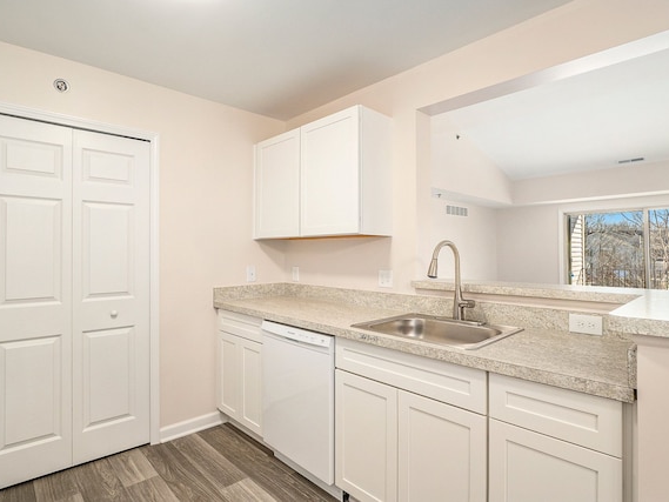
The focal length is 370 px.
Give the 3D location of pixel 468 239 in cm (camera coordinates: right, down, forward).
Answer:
(200, -18, 564)

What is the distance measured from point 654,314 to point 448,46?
1.66 m

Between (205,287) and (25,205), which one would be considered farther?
(205,287)

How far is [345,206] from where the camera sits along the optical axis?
2281mm

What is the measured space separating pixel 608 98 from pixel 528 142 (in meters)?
1.13

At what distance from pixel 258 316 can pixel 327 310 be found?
1.44 feet

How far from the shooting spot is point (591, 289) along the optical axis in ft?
5.74

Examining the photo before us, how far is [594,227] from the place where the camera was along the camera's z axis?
228 inches

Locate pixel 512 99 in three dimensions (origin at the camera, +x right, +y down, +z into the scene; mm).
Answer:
(1573, -1346, 3347)

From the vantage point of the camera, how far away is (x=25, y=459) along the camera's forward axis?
6.67 ft

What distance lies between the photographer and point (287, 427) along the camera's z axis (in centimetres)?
212

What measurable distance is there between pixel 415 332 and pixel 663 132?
4075 millimetres

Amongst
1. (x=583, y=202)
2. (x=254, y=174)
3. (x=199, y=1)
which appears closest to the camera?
(x=199, y=1)

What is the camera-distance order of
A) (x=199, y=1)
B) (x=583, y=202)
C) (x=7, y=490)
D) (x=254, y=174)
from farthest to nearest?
1. (x=583, y=202)
2. (x=254, y=174)
3. (x=7, y=490)
4. (x=199, y=1)

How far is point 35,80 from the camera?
2059 millimetres

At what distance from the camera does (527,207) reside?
245 inches

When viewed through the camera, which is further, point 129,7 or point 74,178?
point 74,178

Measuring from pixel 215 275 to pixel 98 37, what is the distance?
5.27 ft

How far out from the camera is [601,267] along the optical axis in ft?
18.5

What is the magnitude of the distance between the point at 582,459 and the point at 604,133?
440cm

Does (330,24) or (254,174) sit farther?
(254,174)

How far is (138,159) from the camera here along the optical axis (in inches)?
95.8

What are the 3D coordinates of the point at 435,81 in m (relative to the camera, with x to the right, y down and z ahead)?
(0.59, -0.99, 2.19)
